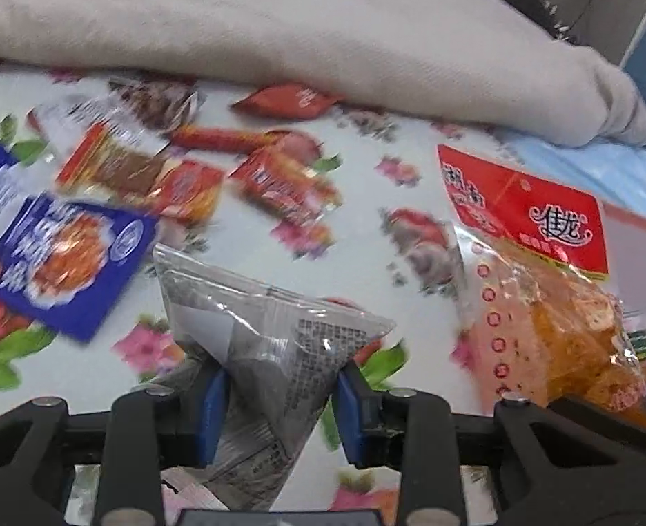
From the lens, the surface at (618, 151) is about 930 millimetres away.
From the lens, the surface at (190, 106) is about 515 millimetres away.
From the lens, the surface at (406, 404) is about 107 millimetres away.
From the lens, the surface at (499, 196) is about 213 millimetres away.
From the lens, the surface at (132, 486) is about 67 millimetres away.
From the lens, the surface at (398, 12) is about 756 millimetres away.
